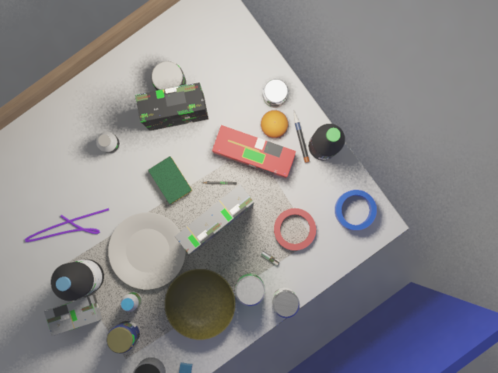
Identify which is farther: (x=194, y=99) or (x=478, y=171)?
(x=478, y=171)

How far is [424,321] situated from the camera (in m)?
2.508

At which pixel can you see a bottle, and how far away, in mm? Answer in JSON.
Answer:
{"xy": [326, 141], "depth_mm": 2142}

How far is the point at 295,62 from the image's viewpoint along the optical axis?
324.8cm

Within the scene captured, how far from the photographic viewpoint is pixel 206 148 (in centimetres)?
238.5

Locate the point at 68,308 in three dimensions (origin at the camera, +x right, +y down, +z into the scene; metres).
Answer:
(-0.447, 0.303, 2.290)

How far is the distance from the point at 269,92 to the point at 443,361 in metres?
0.770

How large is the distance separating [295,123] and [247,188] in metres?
0.207

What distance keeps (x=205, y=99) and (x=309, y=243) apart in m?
0.457

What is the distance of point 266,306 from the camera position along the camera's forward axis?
2368 mm

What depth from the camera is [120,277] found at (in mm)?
2350

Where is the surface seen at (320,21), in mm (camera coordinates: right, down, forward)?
(253, -581, 3254)

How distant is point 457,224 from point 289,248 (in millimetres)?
1075

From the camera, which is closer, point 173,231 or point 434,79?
point 173,231

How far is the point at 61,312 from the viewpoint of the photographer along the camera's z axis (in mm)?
2290

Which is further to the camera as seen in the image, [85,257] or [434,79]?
[434,79]

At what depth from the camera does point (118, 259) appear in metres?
2.360

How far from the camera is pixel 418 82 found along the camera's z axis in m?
3.245
